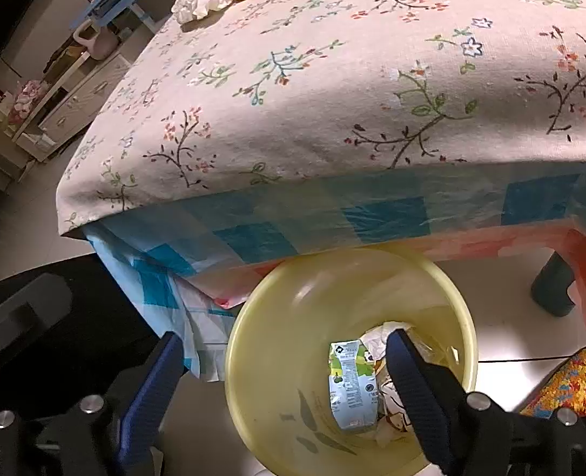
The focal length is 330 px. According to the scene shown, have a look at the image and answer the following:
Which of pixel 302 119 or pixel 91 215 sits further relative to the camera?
pixel 91 215

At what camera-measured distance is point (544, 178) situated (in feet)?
0.509

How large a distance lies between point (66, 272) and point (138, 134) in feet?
0.609

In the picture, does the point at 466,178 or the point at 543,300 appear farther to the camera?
the point at 543,300

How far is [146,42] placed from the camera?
1.374 meters

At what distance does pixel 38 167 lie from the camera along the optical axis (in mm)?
2364

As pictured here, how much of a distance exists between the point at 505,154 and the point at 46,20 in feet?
8.074

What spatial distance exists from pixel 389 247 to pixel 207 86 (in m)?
0.182

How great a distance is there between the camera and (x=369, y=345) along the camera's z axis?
43.2 centimetres

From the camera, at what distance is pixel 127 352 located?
0.291 m

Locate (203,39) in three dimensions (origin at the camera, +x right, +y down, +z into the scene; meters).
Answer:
(-0.075, -0.172, 0.242)

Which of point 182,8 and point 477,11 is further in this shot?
point 182,8

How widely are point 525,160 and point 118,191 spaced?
0.250 meters

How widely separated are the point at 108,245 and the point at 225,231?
12.3 cm

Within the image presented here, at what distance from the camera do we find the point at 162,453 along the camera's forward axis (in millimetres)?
534

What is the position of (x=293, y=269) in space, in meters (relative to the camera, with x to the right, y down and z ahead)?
(0.001, 0.029, 0.307)

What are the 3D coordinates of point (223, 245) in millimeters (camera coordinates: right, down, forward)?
(-58, 6, 277)

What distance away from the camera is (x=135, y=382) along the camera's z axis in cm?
8.1

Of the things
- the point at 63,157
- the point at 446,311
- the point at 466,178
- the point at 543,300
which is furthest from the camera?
the point at 63,157

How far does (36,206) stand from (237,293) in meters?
2.260

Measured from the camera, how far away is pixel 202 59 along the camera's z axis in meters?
0.209

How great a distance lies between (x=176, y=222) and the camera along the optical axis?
10.04 inches

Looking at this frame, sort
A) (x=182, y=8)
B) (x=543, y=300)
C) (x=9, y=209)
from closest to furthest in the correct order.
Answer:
1. (x=182, y=8)
2. (x=543, y=300)
3. (x=9, y=209)
